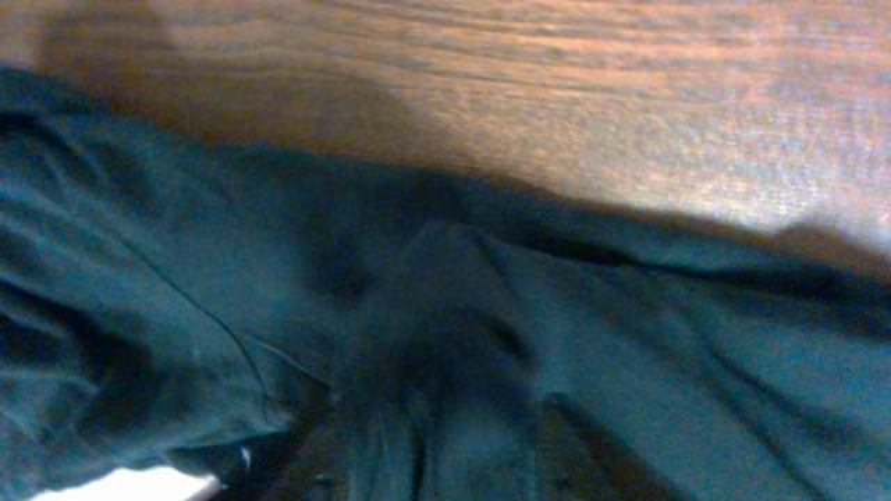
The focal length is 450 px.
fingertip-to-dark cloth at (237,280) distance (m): 0.085
